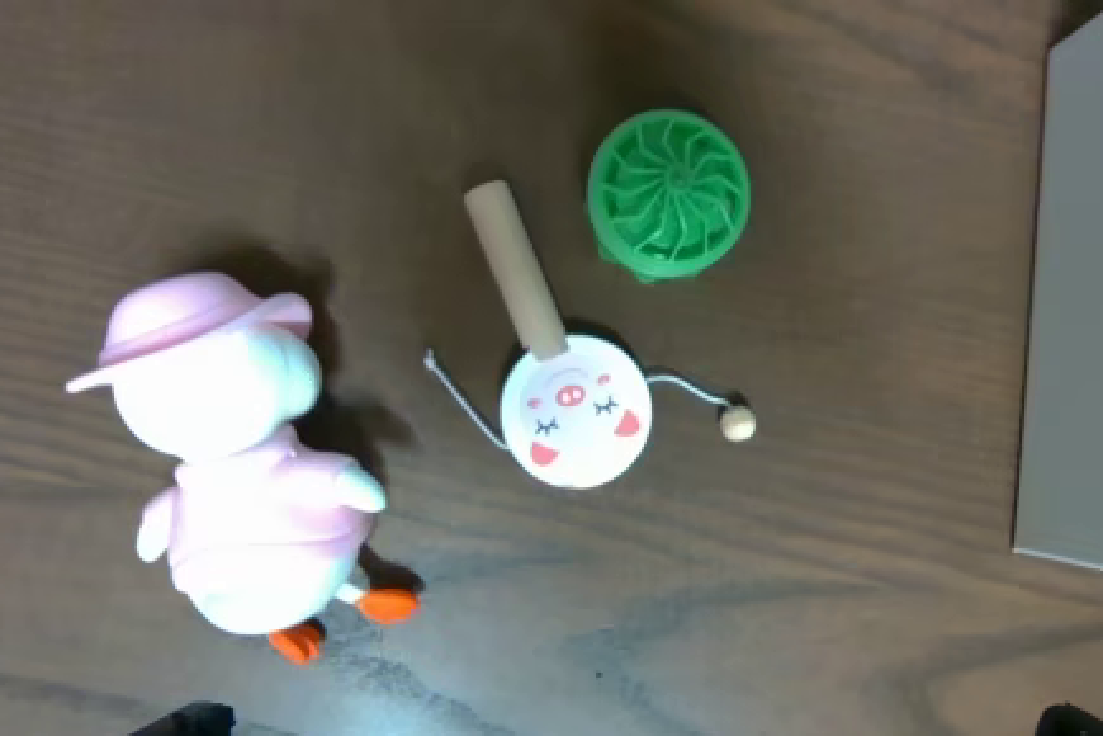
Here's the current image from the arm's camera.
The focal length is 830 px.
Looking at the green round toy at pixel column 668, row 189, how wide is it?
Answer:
About 2.0 in across.
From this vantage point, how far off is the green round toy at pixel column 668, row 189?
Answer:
The depth is 9.9 in.
